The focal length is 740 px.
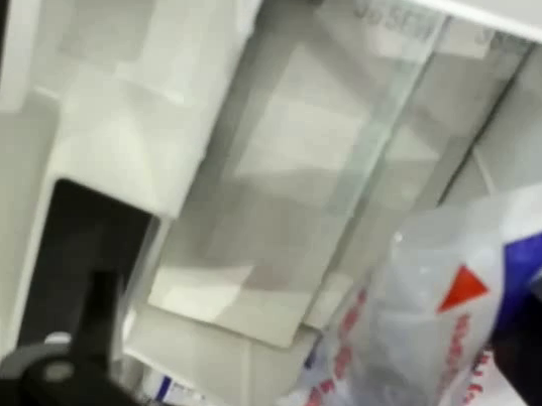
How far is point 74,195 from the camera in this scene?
20.7 cm

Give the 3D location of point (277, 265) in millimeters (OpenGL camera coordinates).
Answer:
(1, -17, -196)

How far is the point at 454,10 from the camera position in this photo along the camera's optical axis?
130mm

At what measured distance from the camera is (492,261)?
0.446 feet

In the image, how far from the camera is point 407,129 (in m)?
0.176

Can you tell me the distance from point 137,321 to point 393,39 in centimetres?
9.6

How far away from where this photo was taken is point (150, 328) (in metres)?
0.196

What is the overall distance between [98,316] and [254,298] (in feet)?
0.246

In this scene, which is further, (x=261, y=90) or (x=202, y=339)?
(x=202, y=339)

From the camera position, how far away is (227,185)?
0.600 feet

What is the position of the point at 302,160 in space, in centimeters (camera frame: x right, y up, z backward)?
(0.7, 1.0, -18.0)

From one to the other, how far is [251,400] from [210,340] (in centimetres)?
2.0

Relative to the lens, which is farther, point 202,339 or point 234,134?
point 202,339

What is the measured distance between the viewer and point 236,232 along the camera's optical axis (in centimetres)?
19.0

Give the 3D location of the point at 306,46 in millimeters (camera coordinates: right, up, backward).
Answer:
(7, 34, -166)

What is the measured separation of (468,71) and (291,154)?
1.68 inches

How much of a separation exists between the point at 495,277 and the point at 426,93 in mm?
51

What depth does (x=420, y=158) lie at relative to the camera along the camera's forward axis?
0.181 m

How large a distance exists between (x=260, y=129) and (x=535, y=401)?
82 millimetres

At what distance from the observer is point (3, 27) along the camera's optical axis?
17.3cm
